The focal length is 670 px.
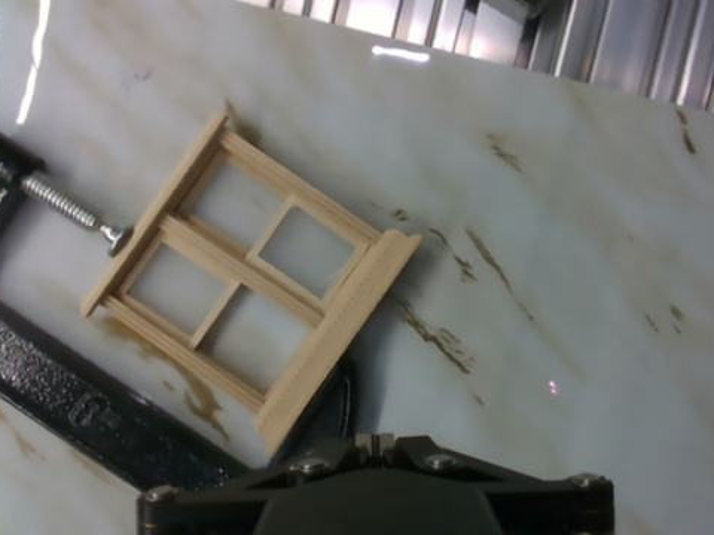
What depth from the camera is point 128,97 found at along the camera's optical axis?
42.8 cm

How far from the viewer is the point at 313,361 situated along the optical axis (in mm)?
407

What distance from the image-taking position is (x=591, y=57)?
420 mm

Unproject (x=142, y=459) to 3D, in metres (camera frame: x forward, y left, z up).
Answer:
(0.417, 0.130, -0.117)

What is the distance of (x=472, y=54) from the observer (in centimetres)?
42.2

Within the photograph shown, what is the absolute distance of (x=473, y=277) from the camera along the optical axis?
1.390 feet

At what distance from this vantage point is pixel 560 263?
422 millimetres

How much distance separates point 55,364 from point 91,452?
5.7cm

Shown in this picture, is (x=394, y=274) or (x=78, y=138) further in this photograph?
(x=78, y=138)

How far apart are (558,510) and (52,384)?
1.222ft

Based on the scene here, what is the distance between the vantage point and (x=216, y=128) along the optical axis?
15.96 inches

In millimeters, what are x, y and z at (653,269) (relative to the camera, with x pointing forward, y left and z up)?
(419, -188, -1)

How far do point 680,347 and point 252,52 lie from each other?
0.329 m

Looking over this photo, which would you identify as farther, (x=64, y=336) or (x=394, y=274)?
(x=64, y=336)

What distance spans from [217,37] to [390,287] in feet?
0.625

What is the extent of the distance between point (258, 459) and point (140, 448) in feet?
0.233

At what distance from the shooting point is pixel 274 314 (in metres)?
0.426

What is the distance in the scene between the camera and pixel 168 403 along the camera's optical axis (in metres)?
0.432

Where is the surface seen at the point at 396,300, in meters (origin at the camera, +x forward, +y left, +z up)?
(0.426, -0.025, -0.021)

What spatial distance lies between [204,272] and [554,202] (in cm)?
22.4
